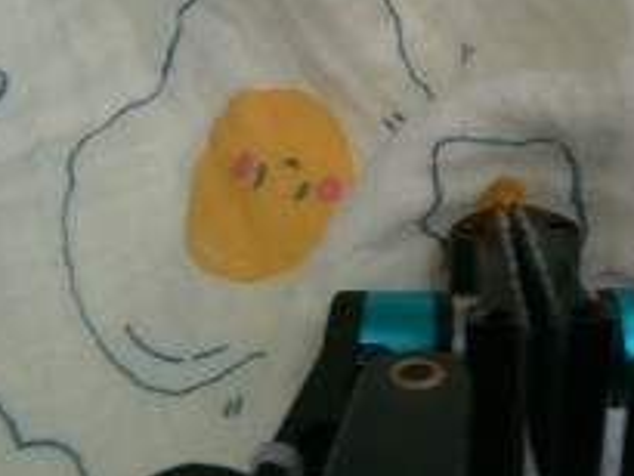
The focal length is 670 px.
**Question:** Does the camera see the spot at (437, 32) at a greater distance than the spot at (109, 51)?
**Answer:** No.

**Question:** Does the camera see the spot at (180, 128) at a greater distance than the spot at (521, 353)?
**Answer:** Yes.

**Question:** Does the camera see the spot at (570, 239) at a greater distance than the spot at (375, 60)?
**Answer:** No.

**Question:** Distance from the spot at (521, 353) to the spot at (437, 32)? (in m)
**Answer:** 0.063 m.

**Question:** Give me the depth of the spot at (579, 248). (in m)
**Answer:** 0.087 m.

